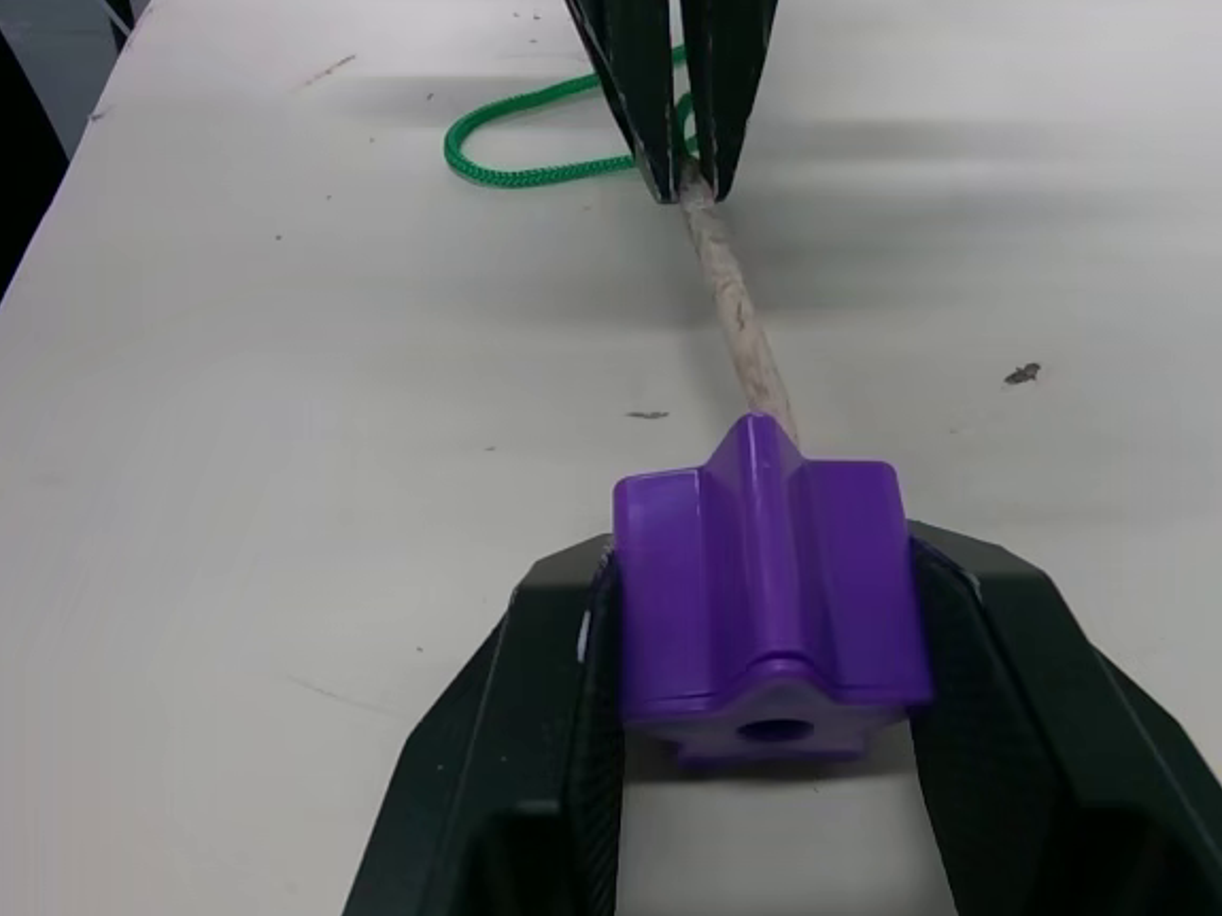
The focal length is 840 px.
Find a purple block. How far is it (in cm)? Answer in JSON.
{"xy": [770, 613], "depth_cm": 7.3}
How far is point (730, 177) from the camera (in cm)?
12.0
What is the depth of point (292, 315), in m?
0.127
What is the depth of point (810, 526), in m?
0.084
